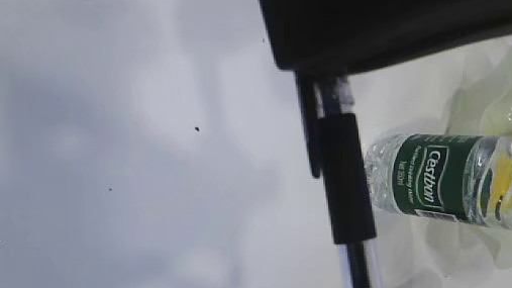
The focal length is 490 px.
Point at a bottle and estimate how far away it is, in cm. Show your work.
Position in the image: (510, 183)
Endpoints: (504, 227), (506, 136)
Apparent size = √((506 − 504)² + (227 − 136)²) = 91 px
Physical size ≈ 5.9 cm
Depth = focal length × physical size ÷ apparent size = 490 × 5.9 ÷ 91 = 31.8 cm
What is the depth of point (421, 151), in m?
0.351
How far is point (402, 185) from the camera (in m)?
0.355
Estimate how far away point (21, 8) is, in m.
0.202
